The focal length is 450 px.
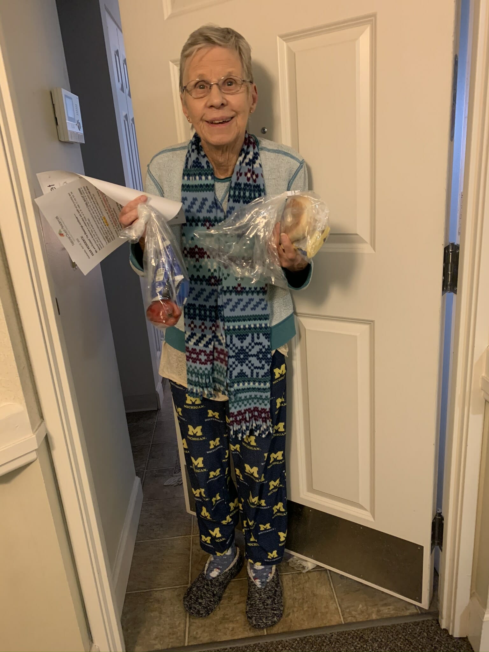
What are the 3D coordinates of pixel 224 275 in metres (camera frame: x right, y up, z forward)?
(-0.05, 0.12, 1.08)

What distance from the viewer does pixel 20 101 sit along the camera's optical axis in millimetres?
1029

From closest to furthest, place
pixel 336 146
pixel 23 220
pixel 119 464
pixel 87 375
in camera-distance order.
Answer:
pixel 23 220, pixel 336 146, pixel 87 375, pixel 119 464

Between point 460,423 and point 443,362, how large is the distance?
162 mm

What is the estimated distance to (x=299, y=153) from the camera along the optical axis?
1.12 metres

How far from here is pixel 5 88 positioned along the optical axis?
32.8 inches

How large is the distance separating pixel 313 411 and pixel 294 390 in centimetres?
8

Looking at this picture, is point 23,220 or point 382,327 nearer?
point 23,220

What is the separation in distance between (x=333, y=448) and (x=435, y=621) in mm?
554

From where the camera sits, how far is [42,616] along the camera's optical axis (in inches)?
40.8

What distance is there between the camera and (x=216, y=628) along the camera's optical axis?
132 centimetres

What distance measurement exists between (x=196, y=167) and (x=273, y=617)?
4.10 feet

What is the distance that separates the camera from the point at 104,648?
45.5 inches

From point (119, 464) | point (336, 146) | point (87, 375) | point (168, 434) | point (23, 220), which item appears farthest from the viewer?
point (168, 434)

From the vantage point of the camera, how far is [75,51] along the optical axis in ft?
7.00

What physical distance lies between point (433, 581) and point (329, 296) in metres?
0.93

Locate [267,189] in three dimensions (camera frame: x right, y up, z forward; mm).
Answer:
(55, 322, 1070)

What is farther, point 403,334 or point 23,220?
point 403,334

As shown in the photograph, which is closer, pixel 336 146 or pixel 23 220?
pixel 23 220

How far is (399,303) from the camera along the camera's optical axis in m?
1.11

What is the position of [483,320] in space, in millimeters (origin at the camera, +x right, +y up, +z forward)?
(538, 12, 1022)

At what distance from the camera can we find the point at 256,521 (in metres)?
1.32

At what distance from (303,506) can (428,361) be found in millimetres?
647
